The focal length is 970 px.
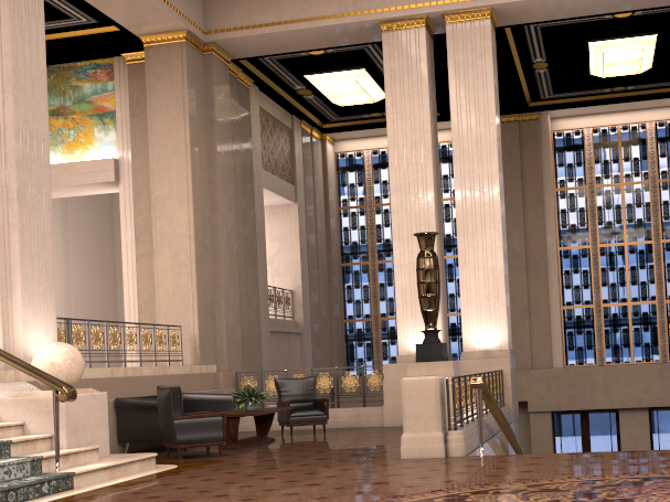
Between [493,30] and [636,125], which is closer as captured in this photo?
[493,30]

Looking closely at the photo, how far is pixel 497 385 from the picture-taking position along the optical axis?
13.4m

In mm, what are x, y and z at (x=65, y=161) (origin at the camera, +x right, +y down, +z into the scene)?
(-4553, -1491, 17010)

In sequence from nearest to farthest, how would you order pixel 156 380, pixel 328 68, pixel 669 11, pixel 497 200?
pixel 156 380
pixel 497 200
pixel 669 11
pixel 328 68

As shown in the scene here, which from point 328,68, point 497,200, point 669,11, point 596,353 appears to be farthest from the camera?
point 596,353

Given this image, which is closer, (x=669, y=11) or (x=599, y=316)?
(x=669, y=11)

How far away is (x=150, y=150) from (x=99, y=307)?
897 cm

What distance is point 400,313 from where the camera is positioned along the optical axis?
15.1m

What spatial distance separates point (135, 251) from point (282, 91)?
16.8 ft

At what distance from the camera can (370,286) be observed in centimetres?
2286

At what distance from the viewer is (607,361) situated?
21217mm

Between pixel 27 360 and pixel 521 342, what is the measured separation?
12.8m

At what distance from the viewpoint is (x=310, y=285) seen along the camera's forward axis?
21.2 metres

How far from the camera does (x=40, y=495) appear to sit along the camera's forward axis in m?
7.98

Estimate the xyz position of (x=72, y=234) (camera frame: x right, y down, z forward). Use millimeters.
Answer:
(-6025, -352, 22906)

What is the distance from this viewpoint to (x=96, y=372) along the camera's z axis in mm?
12098

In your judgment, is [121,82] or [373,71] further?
[373,71]

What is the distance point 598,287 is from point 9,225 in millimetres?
14175

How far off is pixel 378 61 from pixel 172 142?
4519mm

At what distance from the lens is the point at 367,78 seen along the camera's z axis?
62.0 ft

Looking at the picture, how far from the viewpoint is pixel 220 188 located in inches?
638

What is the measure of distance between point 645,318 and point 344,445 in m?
11.6

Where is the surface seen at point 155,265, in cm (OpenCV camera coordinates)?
(-282, 24, 1555)
